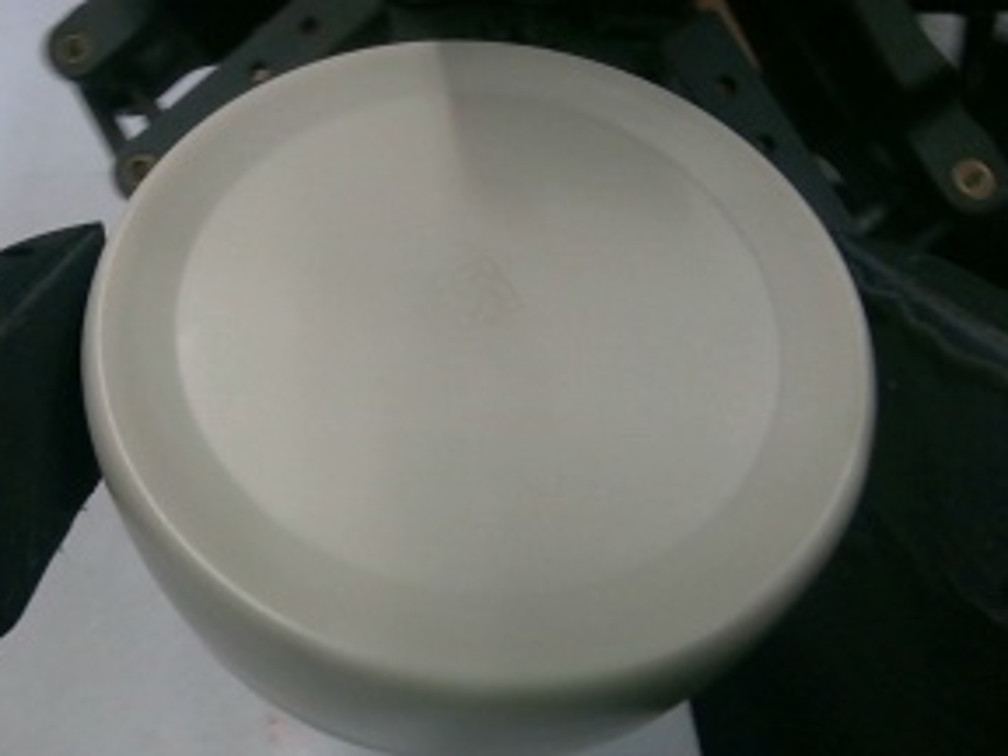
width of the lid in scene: 8 centimetres
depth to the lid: 7 centimetres
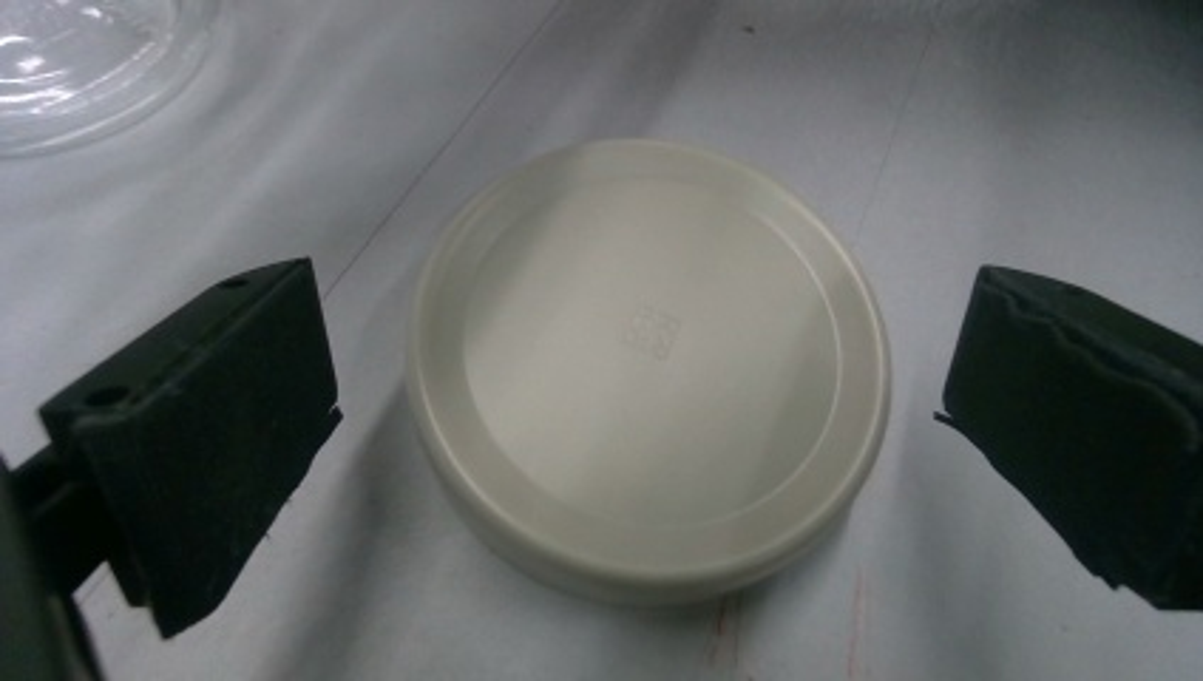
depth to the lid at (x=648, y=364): 10 centimetres
